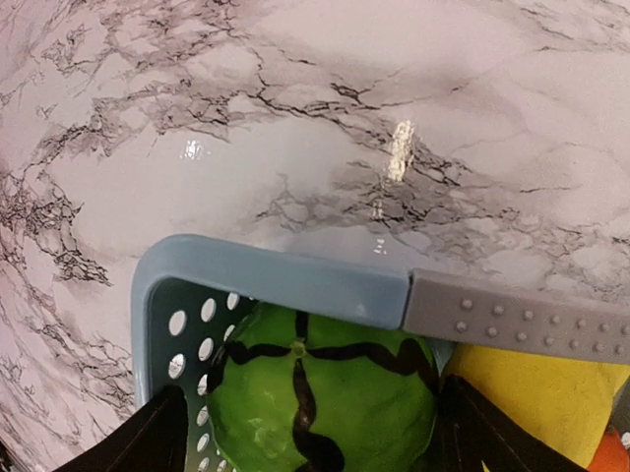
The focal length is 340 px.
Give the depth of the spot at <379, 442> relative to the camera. 74 millimetres.
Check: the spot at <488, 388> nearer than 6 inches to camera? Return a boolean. True
